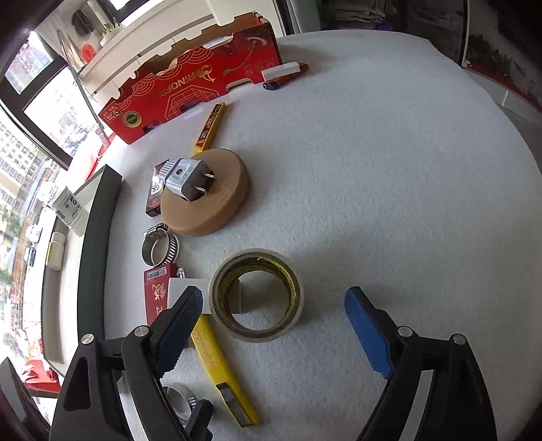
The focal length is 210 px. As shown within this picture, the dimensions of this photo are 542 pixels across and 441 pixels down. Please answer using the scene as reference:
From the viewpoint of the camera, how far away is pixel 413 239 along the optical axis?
0.118m

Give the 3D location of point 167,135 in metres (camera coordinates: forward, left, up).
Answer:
(0.247, 0.151, 0.138)

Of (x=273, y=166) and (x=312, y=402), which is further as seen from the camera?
(x=273, y=166)

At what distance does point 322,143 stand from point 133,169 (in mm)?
252

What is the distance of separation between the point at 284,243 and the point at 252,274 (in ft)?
0.101

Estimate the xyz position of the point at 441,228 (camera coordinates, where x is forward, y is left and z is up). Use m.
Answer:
(0.114, -0.120, 0.003)

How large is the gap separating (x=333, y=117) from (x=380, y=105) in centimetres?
5.9

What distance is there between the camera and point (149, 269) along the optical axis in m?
0.151

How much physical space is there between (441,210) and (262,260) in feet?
0.442

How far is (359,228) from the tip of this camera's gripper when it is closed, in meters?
0.069

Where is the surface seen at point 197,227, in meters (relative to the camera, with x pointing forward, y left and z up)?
(0.148, 0.057, 0.003)

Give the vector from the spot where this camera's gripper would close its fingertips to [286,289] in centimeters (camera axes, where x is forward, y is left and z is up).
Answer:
(0.0, -0.7, 0.0)

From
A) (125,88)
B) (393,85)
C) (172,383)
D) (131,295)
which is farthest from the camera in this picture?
(125,88)

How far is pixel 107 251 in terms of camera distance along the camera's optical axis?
7.56 inches

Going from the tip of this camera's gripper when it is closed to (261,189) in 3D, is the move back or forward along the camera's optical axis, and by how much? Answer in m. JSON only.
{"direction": "forward", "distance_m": 0.034}

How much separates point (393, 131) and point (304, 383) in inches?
8.38

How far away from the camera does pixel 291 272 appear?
0.335ft

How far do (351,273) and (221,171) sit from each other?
0.404ft

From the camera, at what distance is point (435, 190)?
12.5cm

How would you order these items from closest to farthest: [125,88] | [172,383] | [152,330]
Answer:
[152,330]
[172,383]
[125,88]

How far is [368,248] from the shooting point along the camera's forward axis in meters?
0.125

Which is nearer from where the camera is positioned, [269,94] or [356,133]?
[356,133]

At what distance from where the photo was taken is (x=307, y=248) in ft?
0.446

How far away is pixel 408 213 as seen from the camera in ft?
0.412

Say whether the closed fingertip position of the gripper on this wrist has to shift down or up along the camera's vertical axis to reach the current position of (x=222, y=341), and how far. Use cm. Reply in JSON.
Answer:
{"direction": "down", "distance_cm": 3.8}

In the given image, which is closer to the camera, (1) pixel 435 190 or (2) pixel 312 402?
(2) pixel 312 402

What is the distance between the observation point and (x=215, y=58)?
0.192 metres
